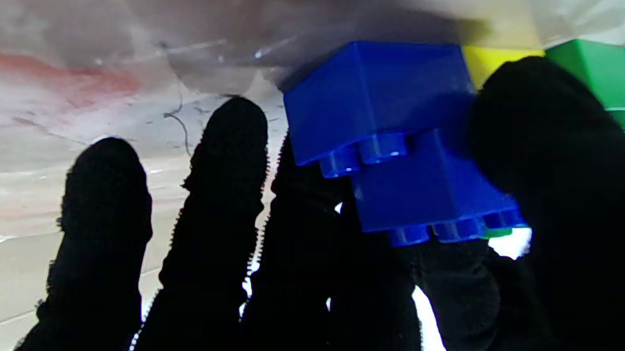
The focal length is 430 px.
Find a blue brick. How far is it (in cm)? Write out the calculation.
Position in the image: (379, 93)
Opposite edges: (355, 42), (427, 239)
Apparent size = √((427 - 355)² + (239 - 42)²) = 210 px
True size ≈ 4.3 cm
Distance = focal length · true size / apparent size = 430 · 4.3 / 210 = 8.8 cm
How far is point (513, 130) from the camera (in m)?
0.07
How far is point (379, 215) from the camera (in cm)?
9.0
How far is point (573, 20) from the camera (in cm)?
9.6
